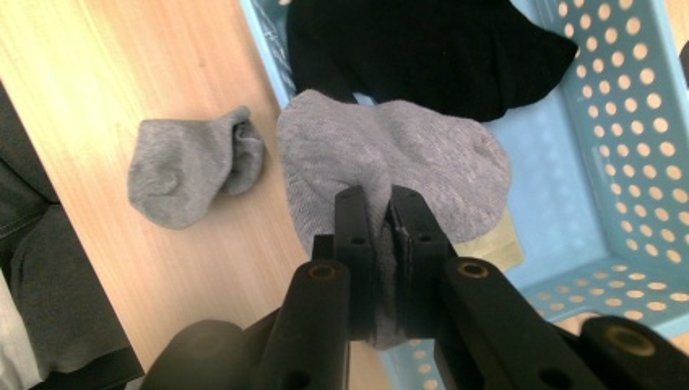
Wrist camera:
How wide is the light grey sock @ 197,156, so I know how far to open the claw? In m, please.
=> 0.096m
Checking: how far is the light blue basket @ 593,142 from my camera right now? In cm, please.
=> 26.4cm
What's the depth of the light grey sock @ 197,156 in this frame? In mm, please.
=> 250mm
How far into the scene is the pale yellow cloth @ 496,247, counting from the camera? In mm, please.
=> 281mm
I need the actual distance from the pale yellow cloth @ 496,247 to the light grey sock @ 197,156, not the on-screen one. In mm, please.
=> 238mm
